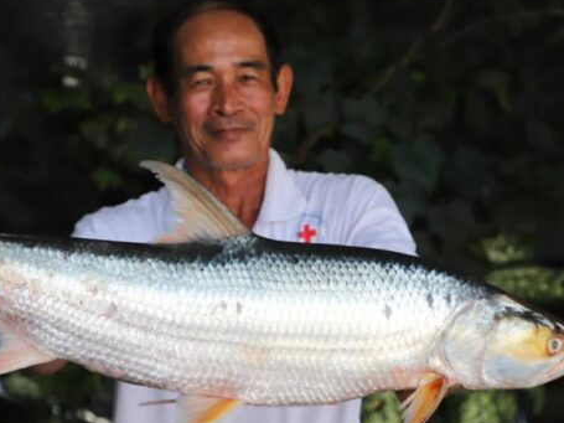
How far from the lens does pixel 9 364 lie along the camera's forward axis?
7.79ft

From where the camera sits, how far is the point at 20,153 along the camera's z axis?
14.0 ft

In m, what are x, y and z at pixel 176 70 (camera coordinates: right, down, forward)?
(-0.27, -0.36, 2.97)

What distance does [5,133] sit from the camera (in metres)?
4.16

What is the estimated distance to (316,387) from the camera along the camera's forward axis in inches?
92.2

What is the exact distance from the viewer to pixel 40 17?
4.27 metres

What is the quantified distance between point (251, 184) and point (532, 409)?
258cm

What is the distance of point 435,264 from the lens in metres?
2.35

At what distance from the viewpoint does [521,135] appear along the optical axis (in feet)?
15.7

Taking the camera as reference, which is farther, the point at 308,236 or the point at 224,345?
the point at 308,236

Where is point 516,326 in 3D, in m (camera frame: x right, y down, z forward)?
(0.45, 0.22, 2.29)

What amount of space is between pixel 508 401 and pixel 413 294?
2.13 metres

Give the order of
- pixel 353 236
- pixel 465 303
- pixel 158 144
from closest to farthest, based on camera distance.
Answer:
pixel 465 303
pixel 353 236
pixel 158 144

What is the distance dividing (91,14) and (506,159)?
1726 millimetres

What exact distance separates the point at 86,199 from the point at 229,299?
213cm

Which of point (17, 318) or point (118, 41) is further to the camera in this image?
point (118, 41)

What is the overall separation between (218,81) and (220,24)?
0.49ft

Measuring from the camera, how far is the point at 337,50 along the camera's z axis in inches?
178

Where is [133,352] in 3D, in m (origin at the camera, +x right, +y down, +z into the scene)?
(-0.30, 0.28, 2.34)

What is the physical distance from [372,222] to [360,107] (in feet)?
5.11

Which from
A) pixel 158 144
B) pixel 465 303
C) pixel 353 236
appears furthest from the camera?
pixel 158 144

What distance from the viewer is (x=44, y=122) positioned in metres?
4.29

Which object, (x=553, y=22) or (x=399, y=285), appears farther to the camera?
(x=553, y=22)
